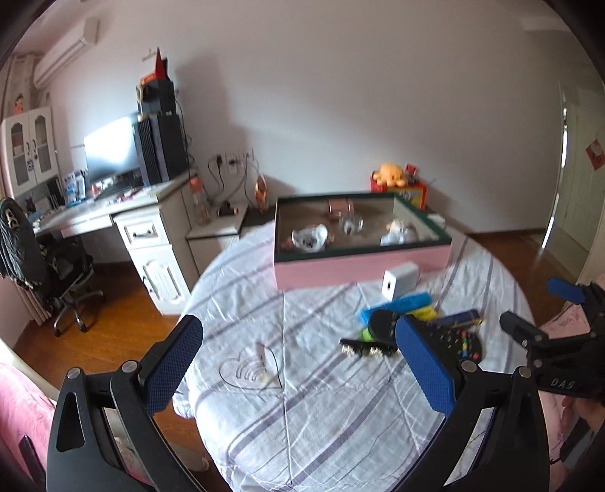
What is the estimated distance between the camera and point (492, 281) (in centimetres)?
28.2

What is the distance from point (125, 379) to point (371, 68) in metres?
1.59

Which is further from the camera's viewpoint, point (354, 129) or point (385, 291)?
point (354, 129)

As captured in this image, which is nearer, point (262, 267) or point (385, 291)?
point (385, 291)

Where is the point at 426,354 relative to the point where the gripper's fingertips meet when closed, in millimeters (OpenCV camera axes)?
(51, 6, -56)

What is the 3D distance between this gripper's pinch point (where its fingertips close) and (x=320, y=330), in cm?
14.4

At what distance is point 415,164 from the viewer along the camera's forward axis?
1358mm

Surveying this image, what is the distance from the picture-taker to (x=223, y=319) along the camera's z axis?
27.9 cm

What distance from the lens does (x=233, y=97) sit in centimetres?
110.8

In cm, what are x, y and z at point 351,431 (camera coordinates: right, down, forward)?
(4.6, 15.5, 15.0)

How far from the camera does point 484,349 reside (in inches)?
7.46

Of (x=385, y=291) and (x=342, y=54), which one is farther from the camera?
(x=342, y=54)

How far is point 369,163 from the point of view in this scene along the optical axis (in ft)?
4.45

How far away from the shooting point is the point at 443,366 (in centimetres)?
6.3

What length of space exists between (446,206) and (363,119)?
3.041ft

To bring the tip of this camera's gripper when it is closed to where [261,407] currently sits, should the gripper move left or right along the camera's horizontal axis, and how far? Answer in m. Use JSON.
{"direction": "left", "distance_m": 0.033}

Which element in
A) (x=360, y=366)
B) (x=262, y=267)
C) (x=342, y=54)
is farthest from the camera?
(x=342, y=54)

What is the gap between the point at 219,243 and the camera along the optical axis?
1.16m

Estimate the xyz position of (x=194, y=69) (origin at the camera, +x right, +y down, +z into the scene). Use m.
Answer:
(-0.616, -1.074, 0.984)

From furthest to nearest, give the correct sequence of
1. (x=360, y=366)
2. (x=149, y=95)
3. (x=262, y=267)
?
(x=149, y=95), (x=262, y=267), (x=360, y=366)

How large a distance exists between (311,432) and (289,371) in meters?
0.07

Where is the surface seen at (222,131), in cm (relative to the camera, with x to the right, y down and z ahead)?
(-44.0, -69.9, 120.9)

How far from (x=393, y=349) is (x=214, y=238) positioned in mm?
1071

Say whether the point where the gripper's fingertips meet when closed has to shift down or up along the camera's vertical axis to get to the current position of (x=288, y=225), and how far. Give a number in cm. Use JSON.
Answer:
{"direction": "up", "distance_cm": 8.5}

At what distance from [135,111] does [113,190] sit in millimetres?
546

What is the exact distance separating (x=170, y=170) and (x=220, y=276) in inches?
37.81

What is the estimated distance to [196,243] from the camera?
1.15 m
